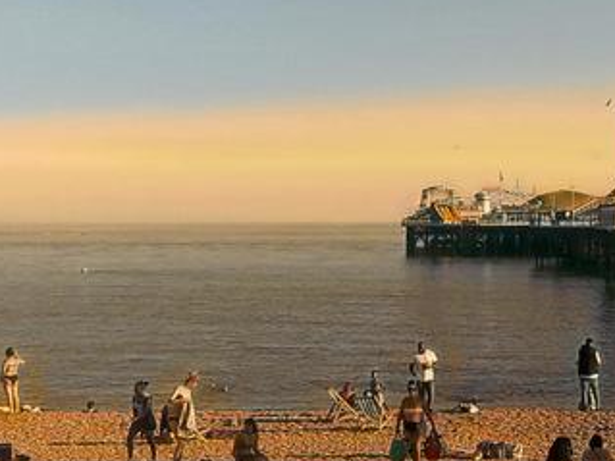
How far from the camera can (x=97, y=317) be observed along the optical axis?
5778cm

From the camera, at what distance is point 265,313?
57.5 meters

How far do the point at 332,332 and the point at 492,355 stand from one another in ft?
36.0

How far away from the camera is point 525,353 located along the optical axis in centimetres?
3761

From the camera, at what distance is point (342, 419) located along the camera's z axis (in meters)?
21.0

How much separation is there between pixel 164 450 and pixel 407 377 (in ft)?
54.0

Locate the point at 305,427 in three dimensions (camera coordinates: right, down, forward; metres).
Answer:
(0.01, 3.55, 20.02)

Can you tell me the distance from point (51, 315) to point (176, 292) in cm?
1861

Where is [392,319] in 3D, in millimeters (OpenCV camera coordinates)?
(4137, 4279, 52761)

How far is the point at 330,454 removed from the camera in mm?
16408

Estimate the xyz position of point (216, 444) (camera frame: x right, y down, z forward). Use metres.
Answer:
(-1.38, 3.40, 17.81)

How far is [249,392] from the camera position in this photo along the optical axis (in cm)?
3165

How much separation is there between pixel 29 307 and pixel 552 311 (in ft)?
96.2

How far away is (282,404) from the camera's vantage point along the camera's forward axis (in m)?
28.8

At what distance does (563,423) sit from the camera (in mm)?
19331

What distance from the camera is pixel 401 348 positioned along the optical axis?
40853 mm

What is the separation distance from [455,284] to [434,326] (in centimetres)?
3020
